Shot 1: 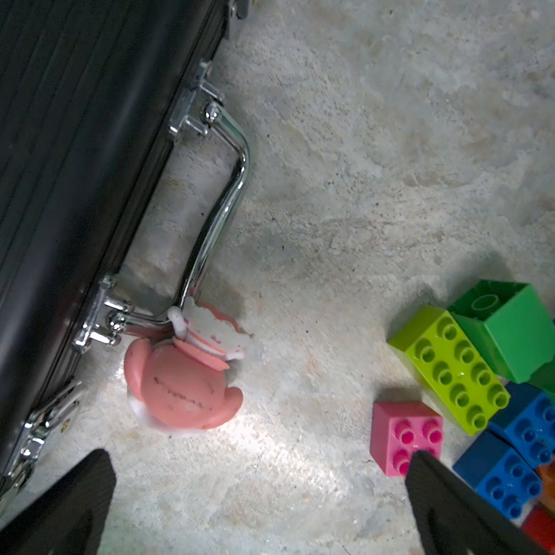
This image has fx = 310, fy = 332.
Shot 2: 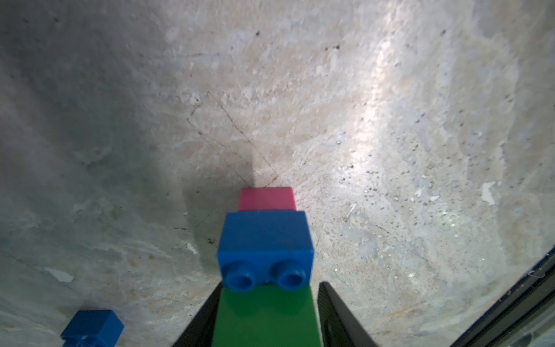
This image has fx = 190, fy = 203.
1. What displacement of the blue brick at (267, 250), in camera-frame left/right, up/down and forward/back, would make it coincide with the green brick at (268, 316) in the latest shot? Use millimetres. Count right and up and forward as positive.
+1, -21, -1
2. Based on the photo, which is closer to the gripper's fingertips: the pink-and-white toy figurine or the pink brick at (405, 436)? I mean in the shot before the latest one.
pink-and-white toy figurine
